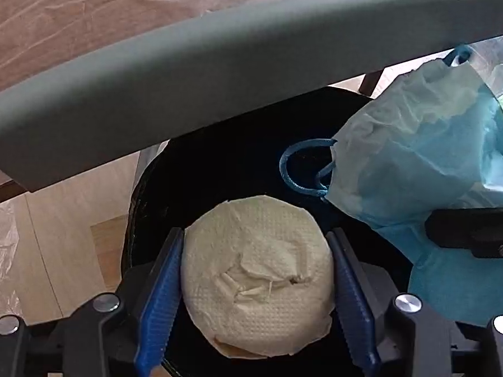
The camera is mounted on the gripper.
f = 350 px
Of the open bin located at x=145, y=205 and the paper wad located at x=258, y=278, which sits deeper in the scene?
the open bin
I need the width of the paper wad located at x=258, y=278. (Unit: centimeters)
4.6 centimeters
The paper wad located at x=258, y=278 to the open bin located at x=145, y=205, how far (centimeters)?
12.8 centimeters
